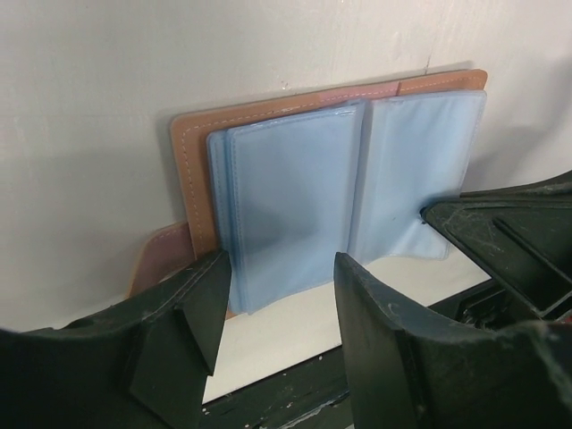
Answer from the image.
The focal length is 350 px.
Input: The surface at (171, 66) is how far from the surface at (24, 126)?
(A) 1.7 inches (B) 0.6 inches (C) 0.4 inches (D) 1.1 inches
Output: (A) 1.7 inches
Input: Please report the distance between the lens and the surface at (24, 126).
(A) 6.2 inches (B) 1.4 inches (C) 2.3 inches (D) 3.8 inches
Output: (D) 3.8 inches
Input: What's the camera depth reading for the surface at (388, 52)?
(A) 5.8 inches (B) 4.1 inches (C) 2.1 inches (D) 2.9 inches
Output: (A) 5.8 inches
Input: Compute the norm of the vector from the surface at (56, 289) to the surface at (388, 52).
(A) 6.3 inches (B) 12.6 inches
Output: (A) 6.3 inches
Input: Compute the norm of the vector from the surface at (315, 122) to the surface at (304, 183).
(A) 1.5 inches (B) 1.1 inches
Output: (B) 1.1 inches
Input: How far off is the surface at (171, 66) from whoever took this picture?
(A) 4.2 inches (B) 2.4 inches (C) 13.3 inches (D) 7.5 inches
Output: (A) 4.2 inches
Input: camera distance: the surface at (391, 374) less than the surface at (315, 122)?
(A) Yes (B) No
Output: (A) Yes
Input: camera to the surface at (304, 183) distance pls
(A) 8.8 inches (B) 6.0 inches
Output: (B) 6.0 inches
